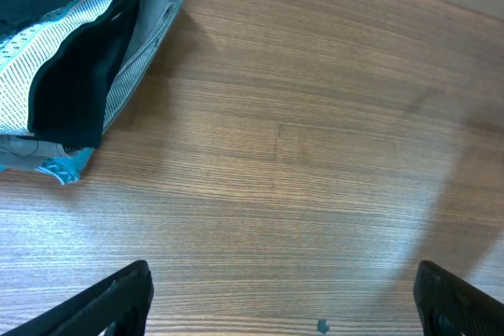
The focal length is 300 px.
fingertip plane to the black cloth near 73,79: 14 centimetres.
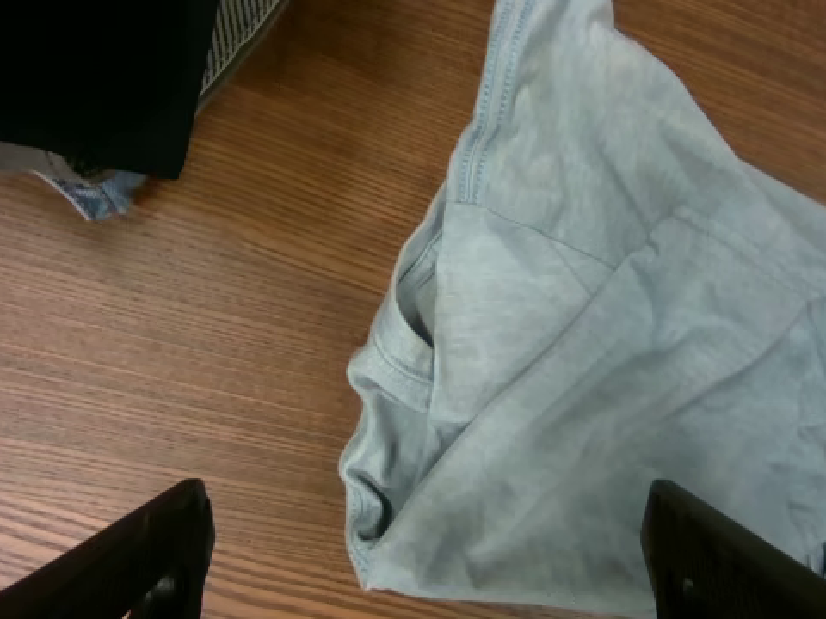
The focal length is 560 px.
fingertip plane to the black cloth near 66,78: 5 centimetres.
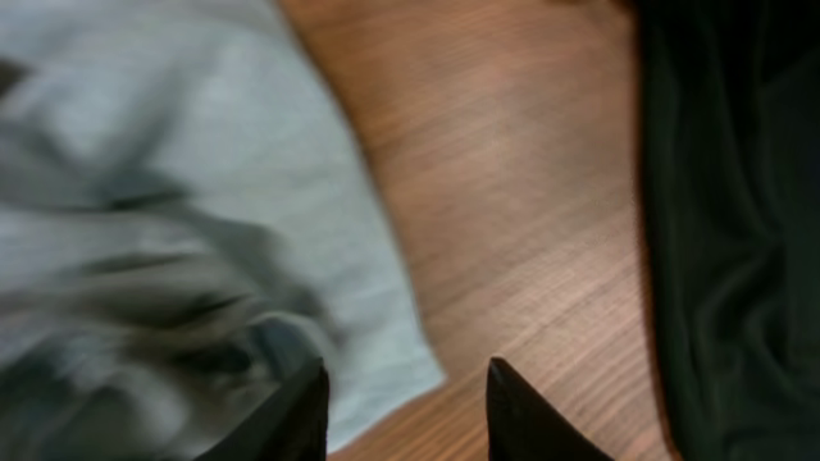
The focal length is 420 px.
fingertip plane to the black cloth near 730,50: 21 centimetres.
